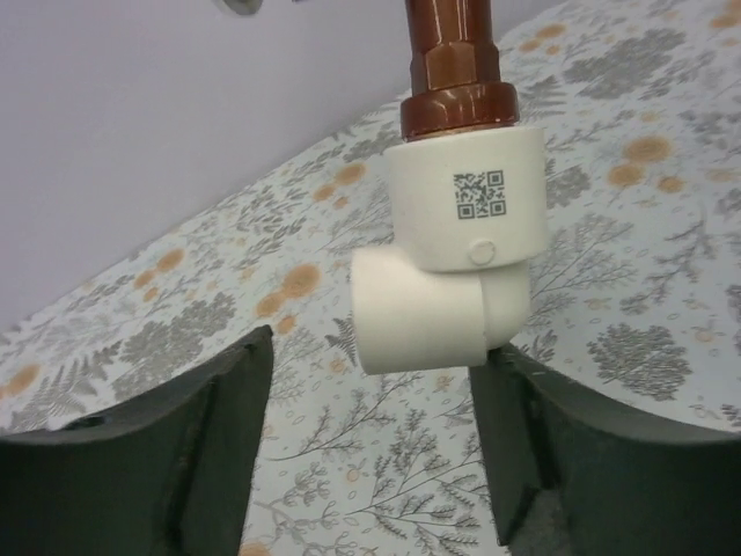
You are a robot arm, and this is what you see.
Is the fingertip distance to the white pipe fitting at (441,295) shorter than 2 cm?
No
